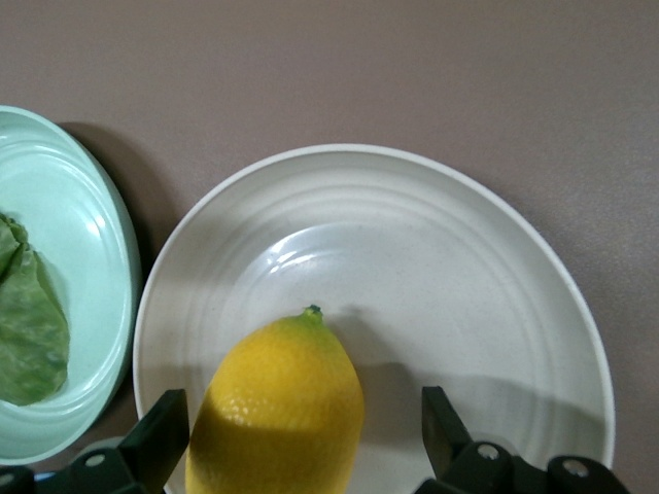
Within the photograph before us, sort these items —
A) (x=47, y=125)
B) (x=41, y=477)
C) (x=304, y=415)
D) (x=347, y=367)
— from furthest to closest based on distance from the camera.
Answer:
(x=41, y=477) → (x=47, y=125) → (x=347, y=367) → (x=304, y=415)

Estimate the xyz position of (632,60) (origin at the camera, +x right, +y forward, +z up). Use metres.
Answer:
(0.111, 0.146, 0.070)

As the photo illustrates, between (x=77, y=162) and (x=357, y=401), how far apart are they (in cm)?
19.1

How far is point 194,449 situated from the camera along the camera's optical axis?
0.138 m

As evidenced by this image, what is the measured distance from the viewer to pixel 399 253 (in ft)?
0.545

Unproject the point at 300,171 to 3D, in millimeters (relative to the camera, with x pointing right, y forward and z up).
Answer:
(-13, 163, 32)

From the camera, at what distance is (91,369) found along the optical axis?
21.6 centimetres

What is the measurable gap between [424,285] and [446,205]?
0.034 meters

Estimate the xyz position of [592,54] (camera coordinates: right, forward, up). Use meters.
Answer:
(0.099, 0.150, 0.074)

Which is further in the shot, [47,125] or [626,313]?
[47,125]

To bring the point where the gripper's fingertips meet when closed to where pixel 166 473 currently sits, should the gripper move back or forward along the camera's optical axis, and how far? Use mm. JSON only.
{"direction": "back", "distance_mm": 35}

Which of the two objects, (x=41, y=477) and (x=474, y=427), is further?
(x=41, y=477)

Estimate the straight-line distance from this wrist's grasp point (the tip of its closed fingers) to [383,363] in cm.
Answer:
3.5

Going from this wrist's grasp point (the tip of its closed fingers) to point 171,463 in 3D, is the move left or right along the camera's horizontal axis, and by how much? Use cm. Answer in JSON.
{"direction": "left", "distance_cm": 4.3}

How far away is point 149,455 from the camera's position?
0.118 m

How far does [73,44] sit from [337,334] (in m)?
0.224

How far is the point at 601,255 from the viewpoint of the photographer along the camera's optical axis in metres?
0.151

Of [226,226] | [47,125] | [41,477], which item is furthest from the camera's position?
[41,477]

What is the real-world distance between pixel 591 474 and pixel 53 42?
1.042ft

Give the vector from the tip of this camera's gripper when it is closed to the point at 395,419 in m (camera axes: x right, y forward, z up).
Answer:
(0.038, 0.007, -0.014)

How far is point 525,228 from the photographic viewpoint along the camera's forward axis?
137 mm

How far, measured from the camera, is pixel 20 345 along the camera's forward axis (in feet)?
0.742

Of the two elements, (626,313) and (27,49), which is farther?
(27,49)

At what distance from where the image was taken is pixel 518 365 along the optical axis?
152 mm

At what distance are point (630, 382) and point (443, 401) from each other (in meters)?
0.076

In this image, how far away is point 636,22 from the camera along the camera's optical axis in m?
0.145
